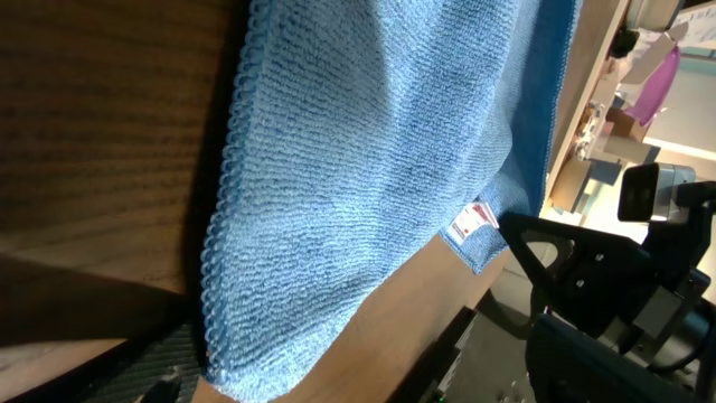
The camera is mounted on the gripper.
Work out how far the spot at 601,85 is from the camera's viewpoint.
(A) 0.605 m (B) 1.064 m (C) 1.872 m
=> (B)
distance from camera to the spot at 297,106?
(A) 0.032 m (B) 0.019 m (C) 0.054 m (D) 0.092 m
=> (D)
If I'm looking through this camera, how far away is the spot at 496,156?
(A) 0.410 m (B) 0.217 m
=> (B)
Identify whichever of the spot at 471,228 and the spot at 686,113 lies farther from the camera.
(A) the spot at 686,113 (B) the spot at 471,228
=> (A)
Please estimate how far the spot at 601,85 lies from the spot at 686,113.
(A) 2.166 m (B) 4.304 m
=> (A)
